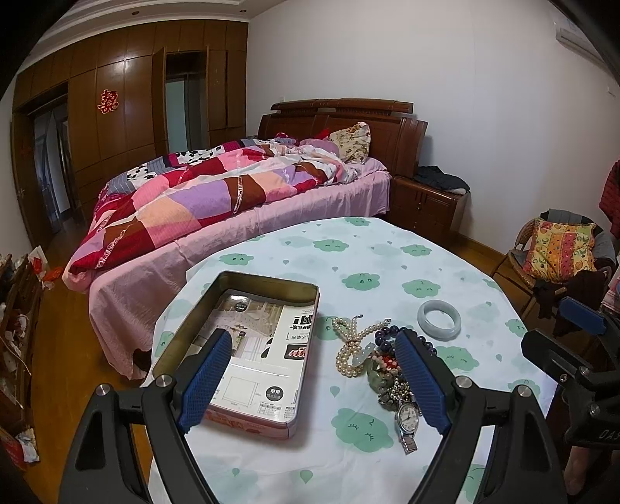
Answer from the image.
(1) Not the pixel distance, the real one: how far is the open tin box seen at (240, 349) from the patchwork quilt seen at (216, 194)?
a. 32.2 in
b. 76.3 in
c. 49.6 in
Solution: a. 32.2 in
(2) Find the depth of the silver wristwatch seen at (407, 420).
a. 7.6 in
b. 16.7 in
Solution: a. 7.6 in
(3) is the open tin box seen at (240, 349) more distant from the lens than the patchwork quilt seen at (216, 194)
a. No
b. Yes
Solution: a. No
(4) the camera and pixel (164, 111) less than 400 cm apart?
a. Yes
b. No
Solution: a. Yes
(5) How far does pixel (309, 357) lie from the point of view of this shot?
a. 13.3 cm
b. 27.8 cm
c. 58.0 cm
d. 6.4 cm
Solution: b. 27.8 cm
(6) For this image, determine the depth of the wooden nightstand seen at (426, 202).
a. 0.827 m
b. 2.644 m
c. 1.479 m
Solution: c. 1.479 m
